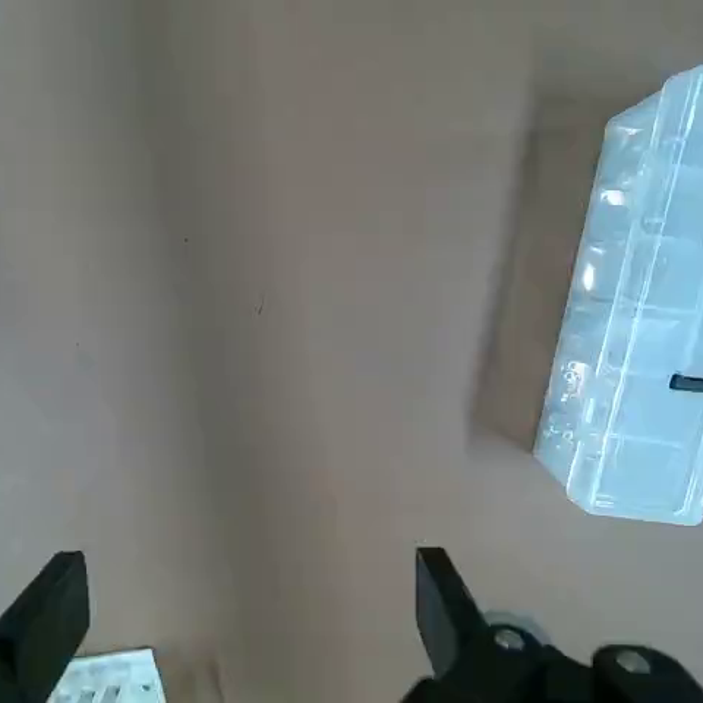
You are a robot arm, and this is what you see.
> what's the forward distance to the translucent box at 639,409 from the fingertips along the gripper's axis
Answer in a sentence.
Moving straight along its axis, the tool tip reaches the level of the translucent box at 639,409 after 319 mm.
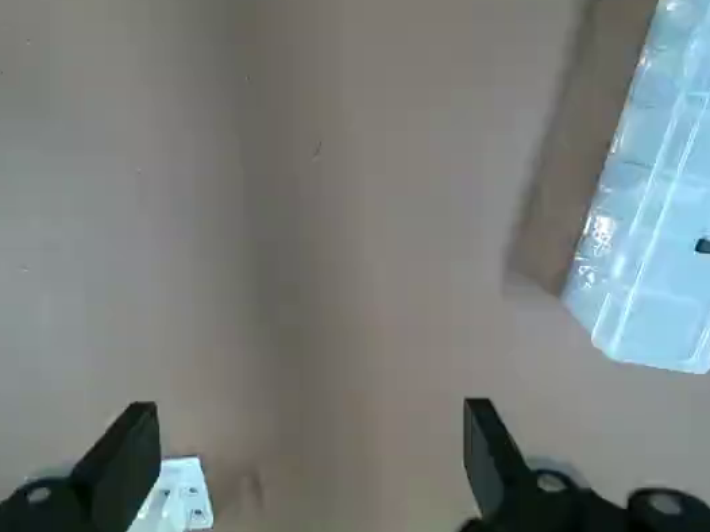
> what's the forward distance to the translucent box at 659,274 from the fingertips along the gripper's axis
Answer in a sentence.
Moving straight along its axis, the tool tip reaches the level of the translucent box at 659,274 after 321 mm.
